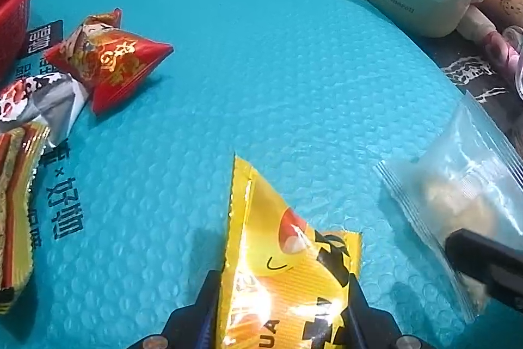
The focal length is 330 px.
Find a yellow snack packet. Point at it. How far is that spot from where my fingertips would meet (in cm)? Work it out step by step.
Where the fingertips would meet: pixel (277, 282), depth ≈ 13.1 cm
Yellow snack packet: pixel (284, 287), depth ≈ 9.7 cm
Ahead = object depth - fingertip depth = 9.7 - 13.1 = -3.4 cm
Right of the fingertips ≈ 0.2 cm
Down from the fingertips ≈ -0.7 cm
Total distance = √(ahead² + right² + down²) = √((-3.4)² + 0.2² + (-0.7)²) = 3.5 cm
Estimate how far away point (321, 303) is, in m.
0.10
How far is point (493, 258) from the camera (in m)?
0.10
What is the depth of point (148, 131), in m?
0.15
